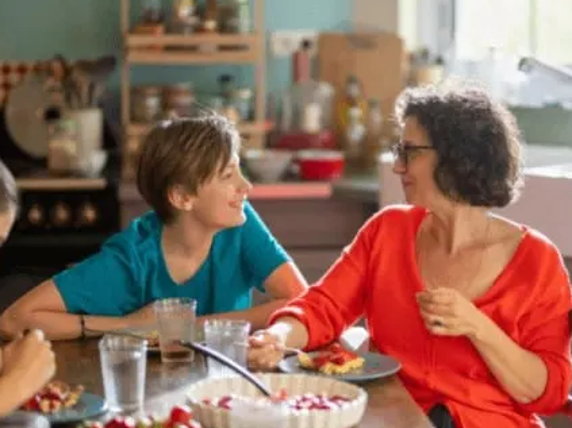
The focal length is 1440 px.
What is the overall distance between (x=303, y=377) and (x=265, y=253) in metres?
0.72

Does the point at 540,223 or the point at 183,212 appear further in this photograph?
the point at 540,223

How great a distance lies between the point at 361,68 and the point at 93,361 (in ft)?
7.49

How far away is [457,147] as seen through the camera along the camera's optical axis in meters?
2.59

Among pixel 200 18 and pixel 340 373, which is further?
pixel 200 18

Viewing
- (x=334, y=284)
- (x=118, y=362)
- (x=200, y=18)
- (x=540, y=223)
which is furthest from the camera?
(x=200, y=18)

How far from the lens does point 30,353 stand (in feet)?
6.81

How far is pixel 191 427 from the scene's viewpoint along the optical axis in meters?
2.02

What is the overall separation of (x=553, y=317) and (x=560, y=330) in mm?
24

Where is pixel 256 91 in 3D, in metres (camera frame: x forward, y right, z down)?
(4.58, -0.09, -0.39)

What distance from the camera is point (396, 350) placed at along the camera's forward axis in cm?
263

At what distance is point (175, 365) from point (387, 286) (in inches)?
17.1

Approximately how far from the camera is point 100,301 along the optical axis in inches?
112

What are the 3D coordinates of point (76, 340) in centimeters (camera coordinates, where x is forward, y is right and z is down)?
(274, -40, 24)

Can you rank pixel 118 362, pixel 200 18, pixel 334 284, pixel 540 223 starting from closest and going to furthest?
pixel 118 362 → pixel 334 284 → pixel 540 223 → pixel 200 18

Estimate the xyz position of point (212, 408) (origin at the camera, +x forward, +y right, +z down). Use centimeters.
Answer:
(209, -11, 28)

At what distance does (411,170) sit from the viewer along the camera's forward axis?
2623 mm

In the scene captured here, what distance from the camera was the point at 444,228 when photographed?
2.66 metres

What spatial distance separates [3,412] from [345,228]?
7.40 feet

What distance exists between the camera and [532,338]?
8.12 feet

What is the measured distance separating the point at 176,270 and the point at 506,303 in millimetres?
730

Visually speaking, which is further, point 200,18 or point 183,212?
point 200,18

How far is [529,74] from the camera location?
14.8ft
